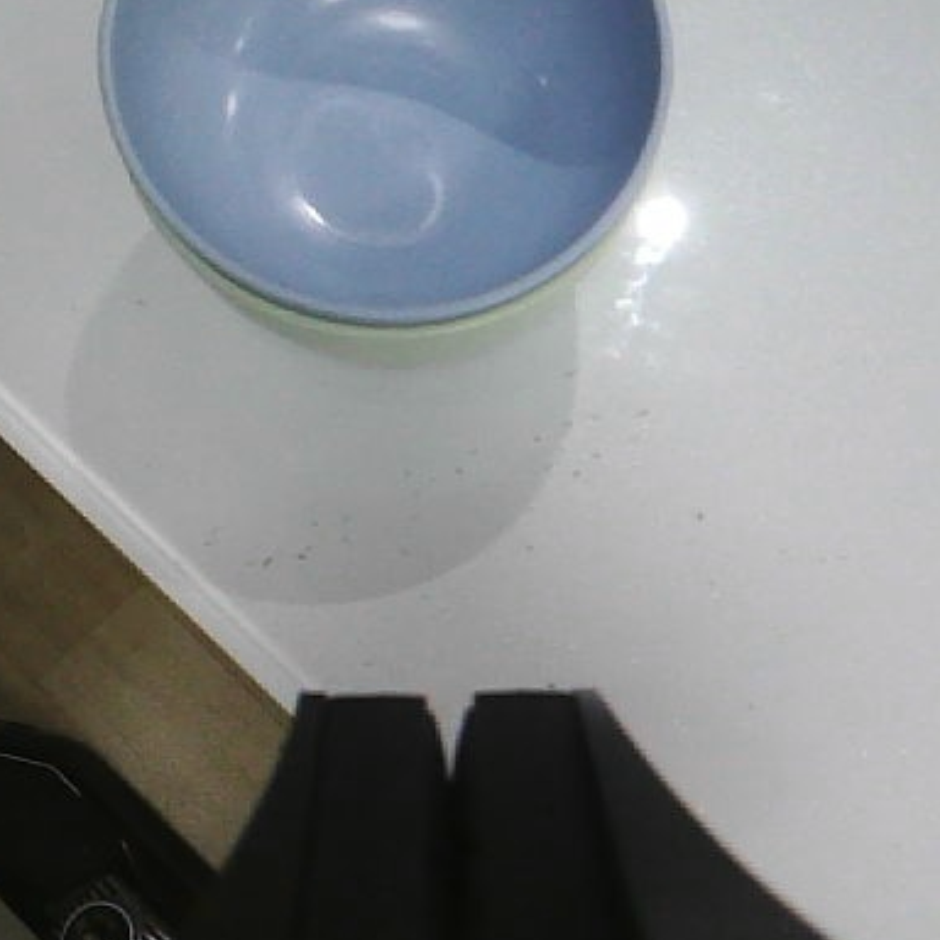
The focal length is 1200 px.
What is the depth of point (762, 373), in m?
0.34
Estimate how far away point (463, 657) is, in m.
0.31
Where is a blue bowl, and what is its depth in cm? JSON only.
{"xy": [383, 106], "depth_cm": 34.1}
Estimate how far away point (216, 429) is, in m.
0.33
